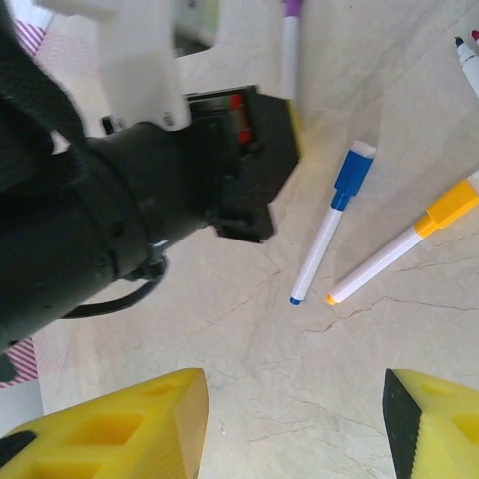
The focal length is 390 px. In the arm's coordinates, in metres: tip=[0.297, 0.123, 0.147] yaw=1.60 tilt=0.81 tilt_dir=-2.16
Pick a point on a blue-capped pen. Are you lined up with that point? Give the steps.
Blue-capped pen: pixel (326, 230)
Where the gripper would land, going straight down: (472, 304)
Gap right in the picture ≈ -0.082 m
Gap up in the picture ≈ 0.038 m
Picture right, in the arm's axes = (cos(yaw), sin(yaw)) = (cos(1.60), sin(1.60)) = (-0.029, 1.000)
Picture up, in the arm's axes = (-sin(yaw), cos(yaw)) = (-1.000, -0.029)
Move = gap right · picture right + gap up · picture up = -0.082 · (-0.029, 1.000) + 0.038 · (-1.000, -0.029) = (-0.036, -0.083) m
New position = tip + move = (0.297, 0.123) + (-0.036, -0.083) = (0.261, 0.040) m
Length of the move = √((-0.036)² + (-0.083)²) = 0.090 m
Lined up (within 0.02 m)? 0.090 ≥ 0.02, so no
